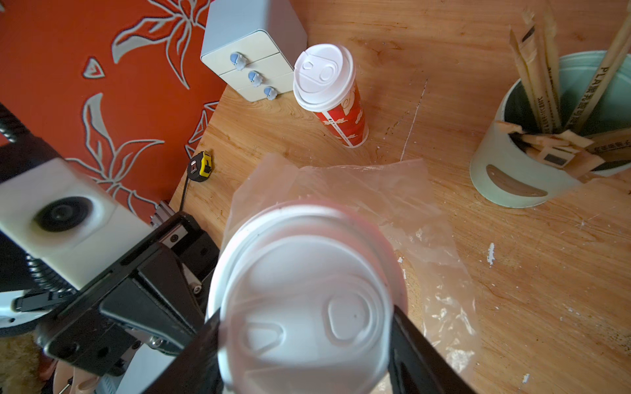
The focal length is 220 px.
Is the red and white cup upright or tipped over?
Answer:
The red and white cup is upright.
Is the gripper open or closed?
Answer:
The gripper is closed around a white-lidded item.
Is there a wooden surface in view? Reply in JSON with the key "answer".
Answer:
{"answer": "yes"}
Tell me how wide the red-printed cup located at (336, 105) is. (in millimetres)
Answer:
roughly 85 mm
